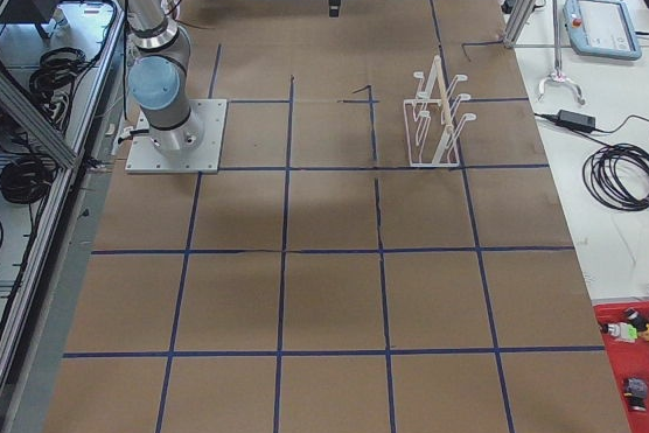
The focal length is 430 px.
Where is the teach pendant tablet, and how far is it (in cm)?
(598, 28), 151.7 cm
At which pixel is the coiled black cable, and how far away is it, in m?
(621, 177), 1.217 m
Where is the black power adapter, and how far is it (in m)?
(570, 117), 1.327 m
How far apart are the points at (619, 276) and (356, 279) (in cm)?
67.8
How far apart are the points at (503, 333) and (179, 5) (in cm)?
140.6
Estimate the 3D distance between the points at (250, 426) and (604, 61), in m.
1.545
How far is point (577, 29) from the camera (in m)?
1.495
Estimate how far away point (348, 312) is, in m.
0.987
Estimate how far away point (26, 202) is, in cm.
187.9
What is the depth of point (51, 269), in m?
1.872
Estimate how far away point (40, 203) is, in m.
1.864
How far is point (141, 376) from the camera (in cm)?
92.4
